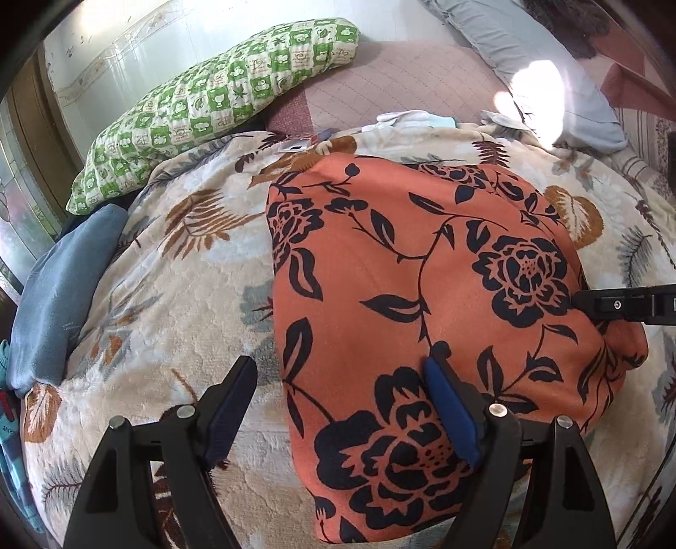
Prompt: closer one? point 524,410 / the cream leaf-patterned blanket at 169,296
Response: Point 524,410

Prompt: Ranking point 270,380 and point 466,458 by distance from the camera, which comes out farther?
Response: Point 270,380

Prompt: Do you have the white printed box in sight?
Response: No

